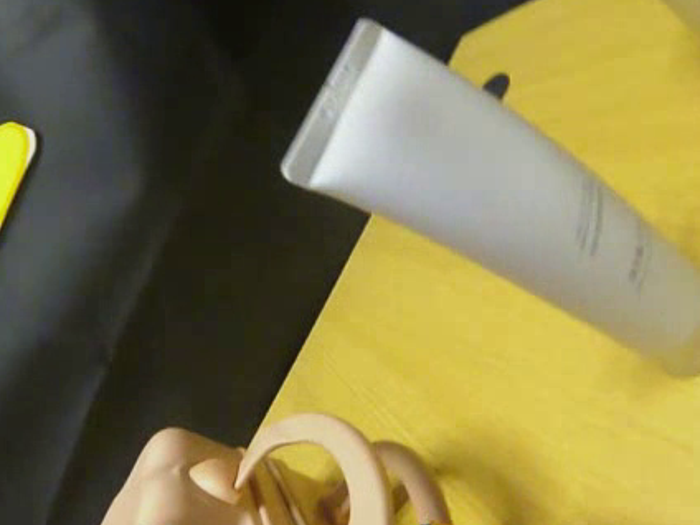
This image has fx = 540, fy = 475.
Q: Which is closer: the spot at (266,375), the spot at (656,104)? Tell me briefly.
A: It looks like the spot at (656,104) is nearer.
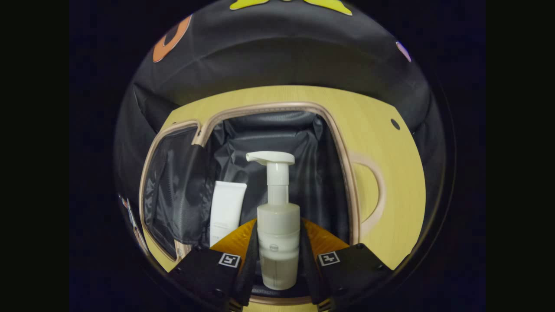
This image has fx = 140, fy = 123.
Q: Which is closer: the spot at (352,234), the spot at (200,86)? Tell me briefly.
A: It looks like the spot at (352,234) is nearer.
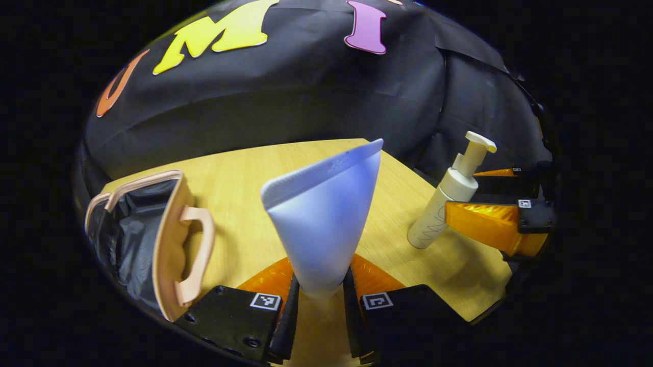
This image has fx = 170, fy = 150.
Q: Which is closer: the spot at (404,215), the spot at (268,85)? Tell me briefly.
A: It looks like the spot at (404,215) is nearer.
